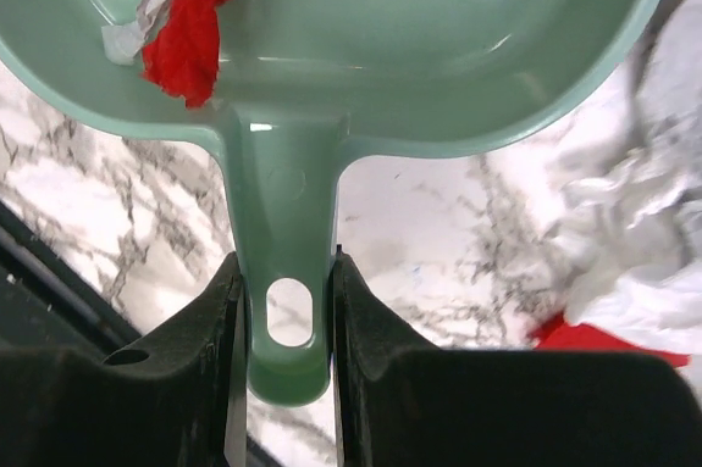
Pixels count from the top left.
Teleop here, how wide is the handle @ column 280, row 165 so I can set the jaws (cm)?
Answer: 2.3 cm
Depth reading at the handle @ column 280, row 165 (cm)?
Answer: 11.3 cm
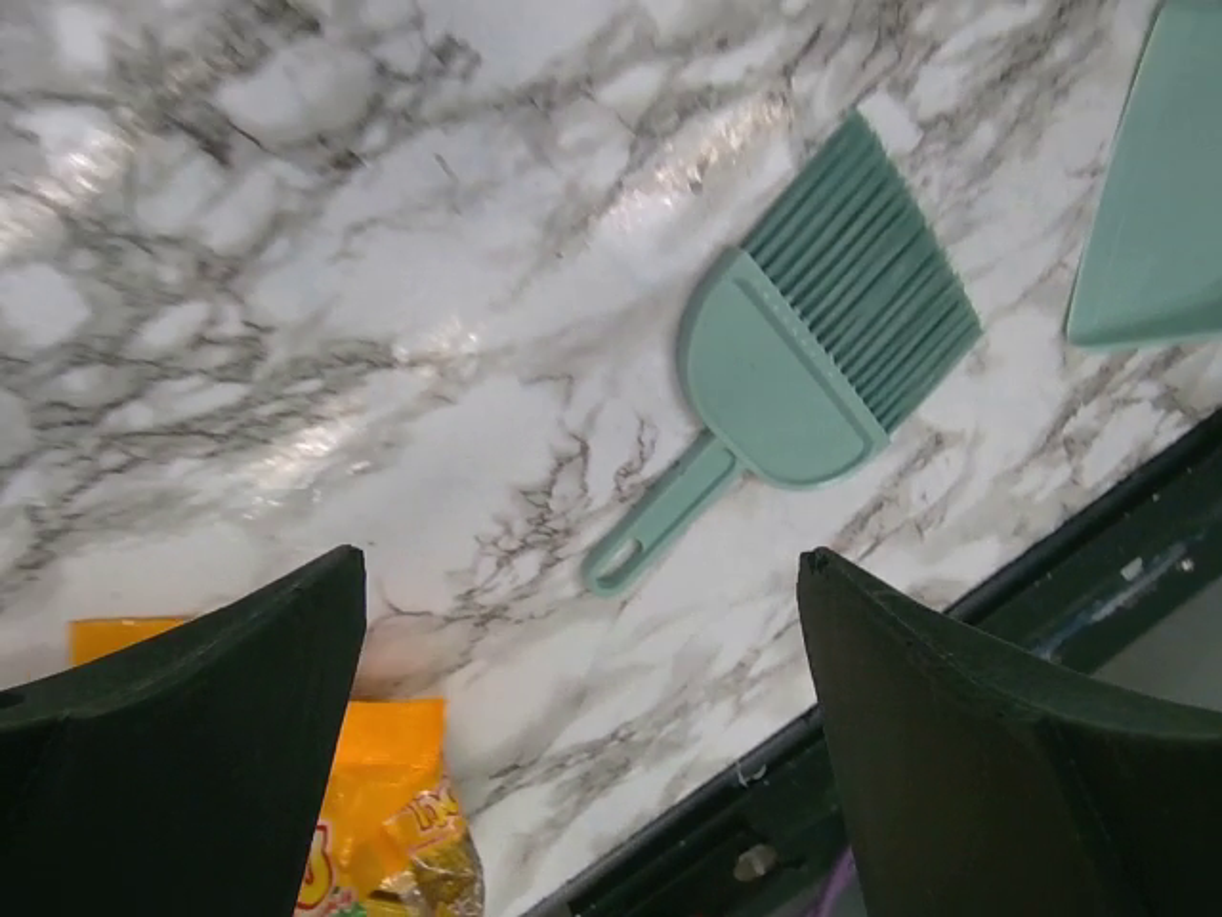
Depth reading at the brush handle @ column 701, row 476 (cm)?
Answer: 30.7 cm
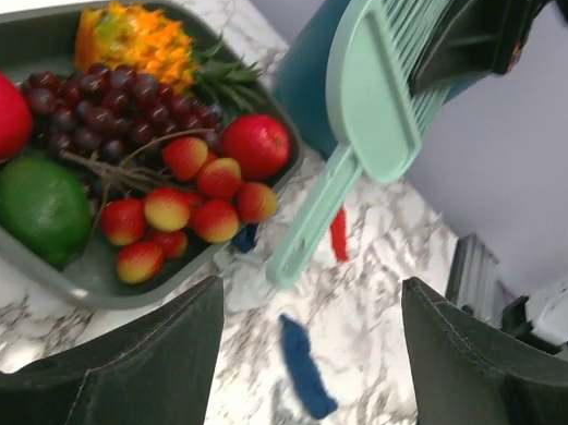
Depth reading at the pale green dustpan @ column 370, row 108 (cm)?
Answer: 22.1 cm
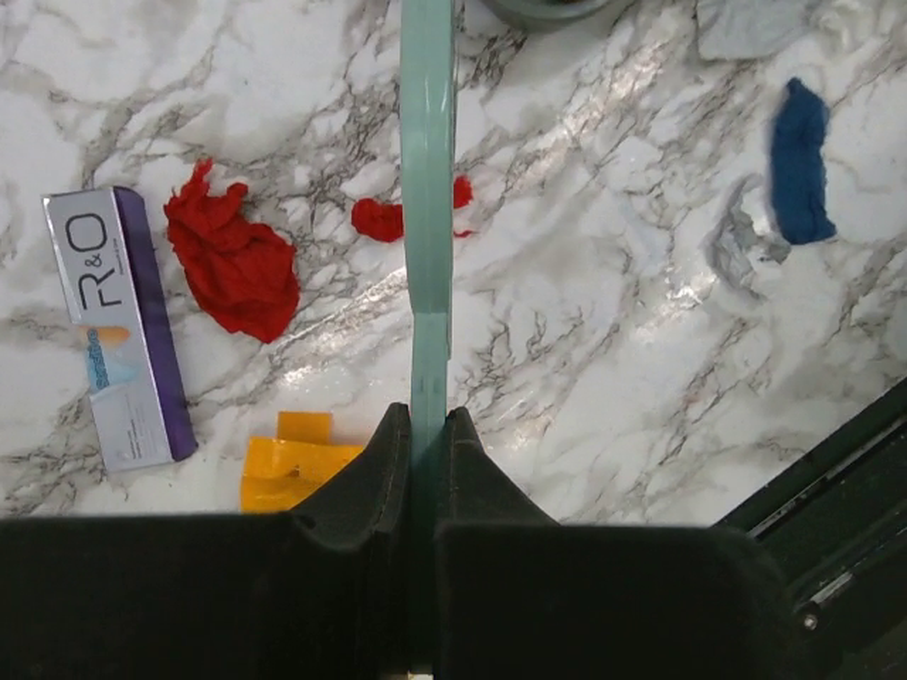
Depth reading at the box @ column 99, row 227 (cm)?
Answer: 35.6 cm
